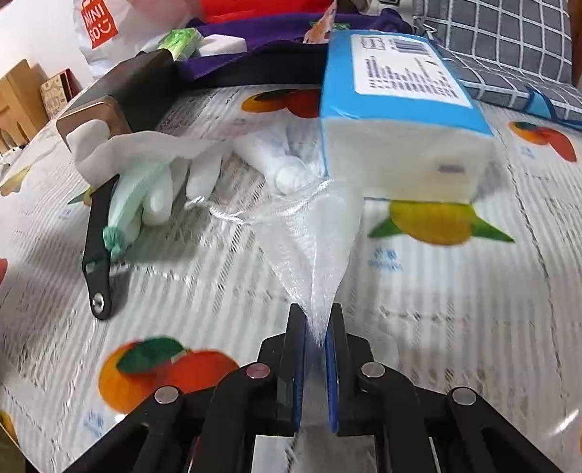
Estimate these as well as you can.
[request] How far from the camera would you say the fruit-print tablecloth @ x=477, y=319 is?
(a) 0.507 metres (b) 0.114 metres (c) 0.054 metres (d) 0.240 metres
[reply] b
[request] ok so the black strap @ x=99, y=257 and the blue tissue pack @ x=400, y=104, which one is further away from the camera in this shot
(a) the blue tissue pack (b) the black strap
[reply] b
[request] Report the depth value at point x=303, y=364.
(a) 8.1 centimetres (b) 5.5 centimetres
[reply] a
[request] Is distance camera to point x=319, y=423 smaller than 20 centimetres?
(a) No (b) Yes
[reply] b
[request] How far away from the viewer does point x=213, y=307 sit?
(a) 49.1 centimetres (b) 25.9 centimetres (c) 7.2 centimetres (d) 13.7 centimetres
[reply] d
